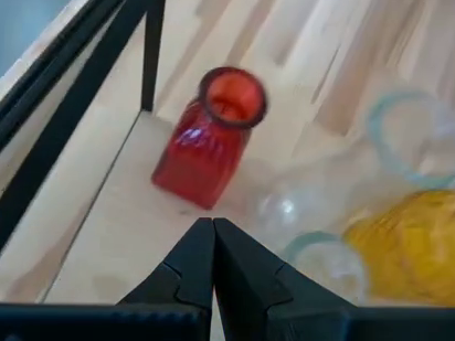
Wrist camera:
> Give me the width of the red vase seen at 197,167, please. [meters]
0.043 metres
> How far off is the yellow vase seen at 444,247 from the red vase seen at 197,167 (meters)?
0.145 metres
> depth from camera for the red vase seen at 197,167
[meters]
0.227 metres
